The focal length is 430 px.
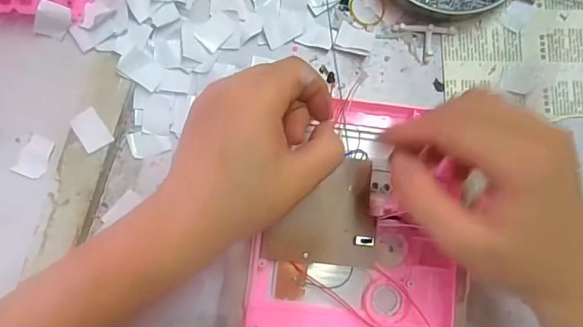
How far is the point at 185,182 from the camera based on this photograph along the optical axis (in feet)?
0.715

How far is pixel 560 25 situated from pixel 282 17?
9.12 inches

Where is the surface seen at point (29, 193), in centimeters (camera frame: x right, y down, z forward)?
(-18.4, 2.1, 30.4)

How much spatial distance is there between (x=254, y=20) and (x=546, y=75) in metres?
0.241

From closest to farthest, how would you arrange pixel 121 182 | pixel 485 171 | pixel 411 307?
pixel 485 171 → pixel 411 307 → pixel 121 182

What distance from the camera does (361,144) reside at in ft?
0.966

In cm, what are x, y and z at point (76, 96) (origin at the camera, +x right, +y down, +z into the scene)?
(-15.6, -4.9, 31.5)

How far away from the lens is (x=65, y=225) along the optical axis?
0.301m

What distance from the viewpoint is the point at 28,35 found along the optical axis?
323 mm

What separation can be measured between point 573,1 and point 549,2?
0.021m

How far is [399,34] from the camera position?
0.347 m

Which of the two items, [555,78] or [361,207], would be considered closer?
[361,207]

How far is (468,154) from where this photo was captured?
20.0cm

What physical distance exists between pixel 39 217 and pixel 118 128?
8.2 cm

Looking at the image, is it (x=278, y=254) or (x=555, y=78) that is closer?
(x=278, y=254)

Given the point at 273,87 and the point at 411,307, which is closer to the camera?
the point at 273,87

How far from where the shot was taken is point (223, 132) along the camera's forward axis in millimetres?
219

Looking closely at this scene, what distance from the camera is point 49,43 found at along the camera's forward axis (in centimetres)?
32.2

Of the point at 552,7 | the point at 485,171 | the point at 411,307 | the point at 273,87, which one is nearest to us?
the point at 485,171

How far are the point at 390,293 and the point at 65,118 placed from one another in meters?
0.260

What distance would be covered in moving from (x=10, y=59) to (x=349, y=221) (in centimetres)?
27.3

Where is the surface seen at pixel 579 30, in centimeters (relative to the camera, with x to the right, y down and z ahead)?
(24.0, -11.1, 35.7)

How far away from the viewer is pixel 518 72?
34.7 cm
